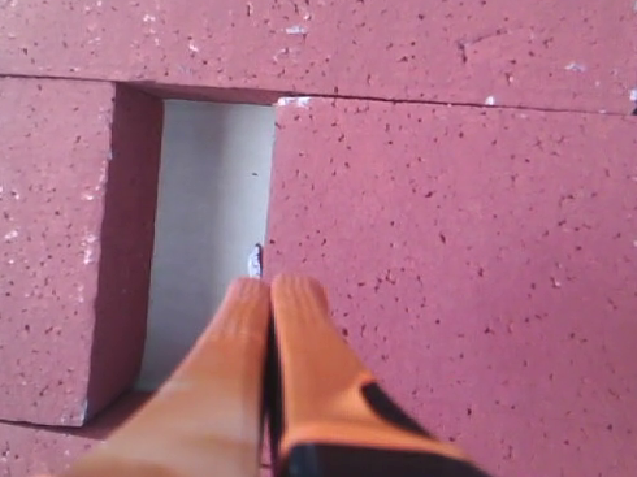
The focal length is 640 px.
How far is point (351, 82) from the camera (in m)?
0.210
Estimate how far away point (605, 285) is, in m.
0.192
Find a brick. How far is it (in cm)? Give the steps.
Pixel: (11, 187)
Endpoints: (0, 418), (13, 78)
Apparent size = √((13 - 0)² + (418 - 78)²) = 340 px
True size ≈ 12.1 cm
Distance = focal length · true size / apparent size = 640 · 12.1 / 340 = 22.8 cm
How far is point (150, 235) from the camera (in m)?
0.263
